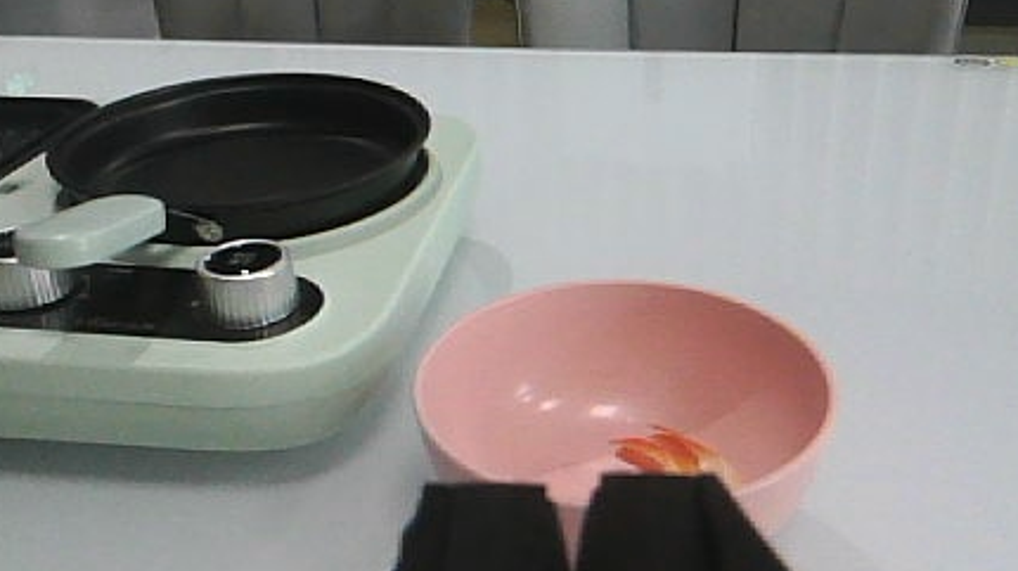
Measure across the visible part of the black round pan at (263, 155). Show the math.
True size ≈ 15.7 cm
Edges: (50, 168), (422, 148)
Size in the image = √((422 − 50)² + (168 − 148)²) = 373 px
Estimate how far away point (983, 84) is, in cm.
81.1
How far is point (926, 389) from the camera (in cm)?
46.8
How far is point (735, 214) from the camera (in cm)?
62.6
